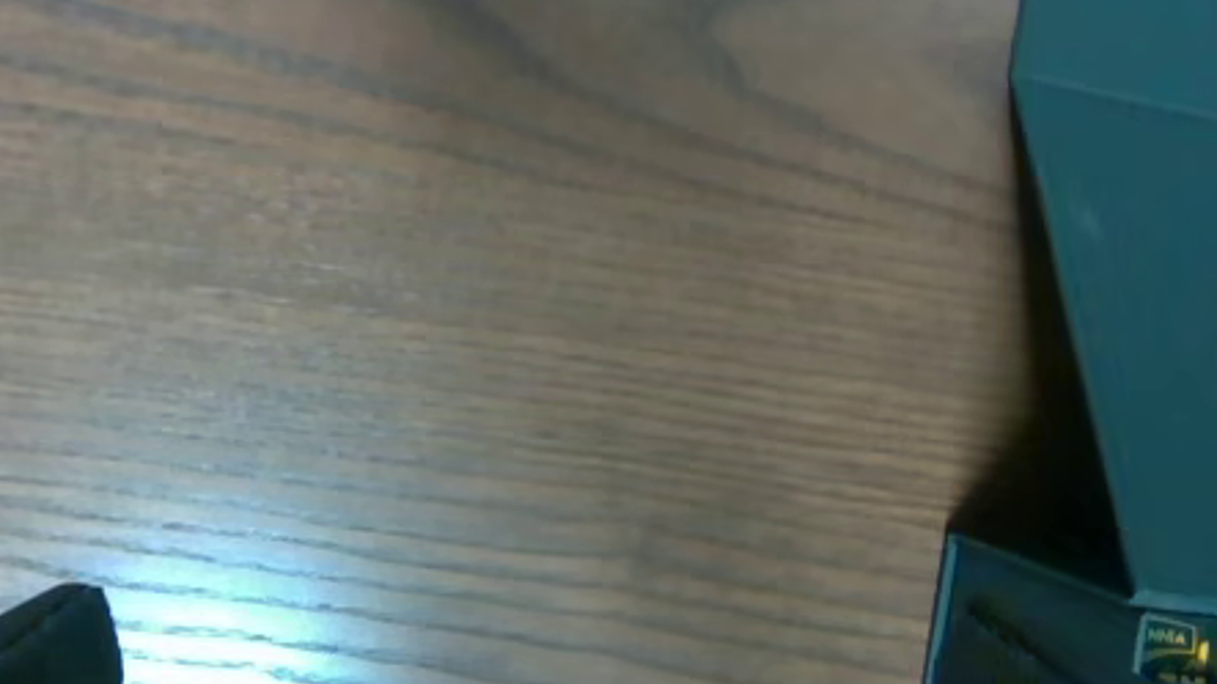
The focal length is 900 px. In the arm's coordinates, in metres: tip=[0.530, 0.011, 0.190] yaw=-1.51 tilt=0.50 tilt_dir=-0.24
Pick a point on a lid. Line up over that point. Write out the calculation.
Lid: at (1207, 15)
Spot straight below the gripper: (418, 436)
Error right in the image: about 0.290 m
Error up in the image: about 0.156 m
Image right, in the arm's axes = (cos(yaw), sin(yaw)) = (cos(-1.51), sin(-1.51)) = (0.061, -0.998)
Image up, in the arm's axes = (-sin(yaw), cos(yaw)) = (0.998, 0.061)
Move = error right * image right + error up * image up = 0.290 * (0.061, -0.998) + 0.156 * (0.998, 0.061) = (0.173, -0.280) m
New position = tip + move = (0.530, 0.011) + (0.173, -0.280) = (0.703, -0.269) m
Length of the move = sqrt(0.173^2 + (-0.280)^2) = 0.329 m
Lined up before moving (within 0.02 m)? 0.329 >= 0.02, so no
